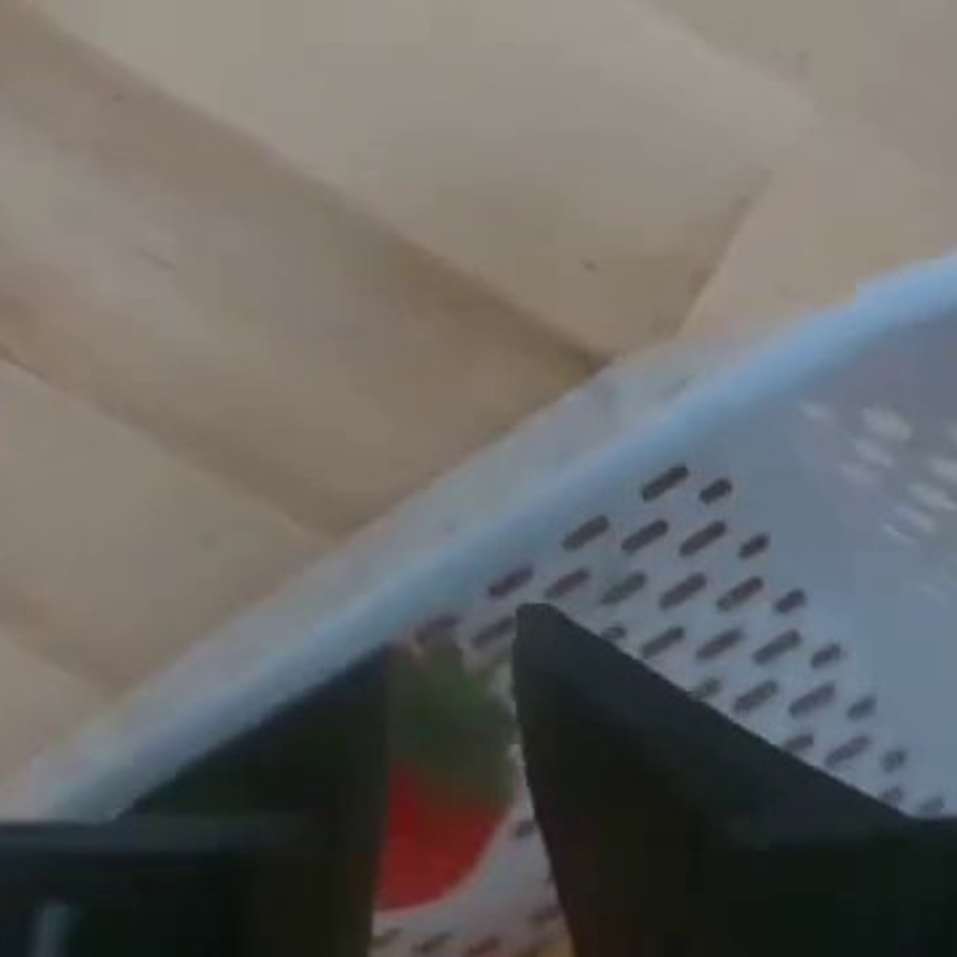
Which way should the end effector shift to line up with the basket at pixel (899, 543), left or right?
1: right 2: left
1
What distance along the pointing axis separates the jaws from the basket?
1: 12mm 2: 5mm 3: 56mm 4: 26mm
4
